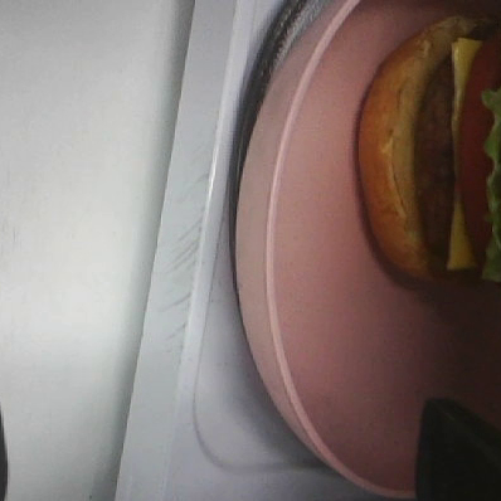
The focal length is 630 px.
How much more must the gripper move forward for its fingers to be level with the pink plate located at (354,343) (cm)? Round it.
13 centimeters
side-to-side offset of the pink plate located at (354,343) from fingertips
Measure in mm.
Right 61 millimeters
